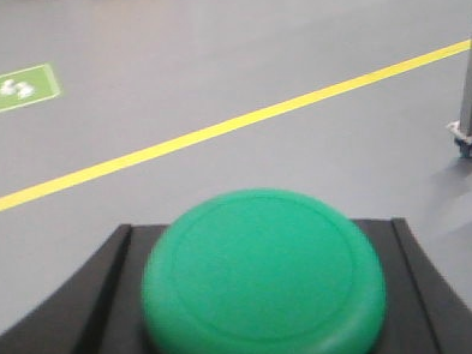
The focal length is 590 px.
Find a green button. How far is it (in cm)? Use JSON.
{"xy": [263, 287], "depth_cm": 9.2}
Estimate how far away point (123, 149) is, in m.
1.831
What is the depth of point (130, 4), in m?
2.751
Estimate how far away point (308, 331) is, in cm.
8.5
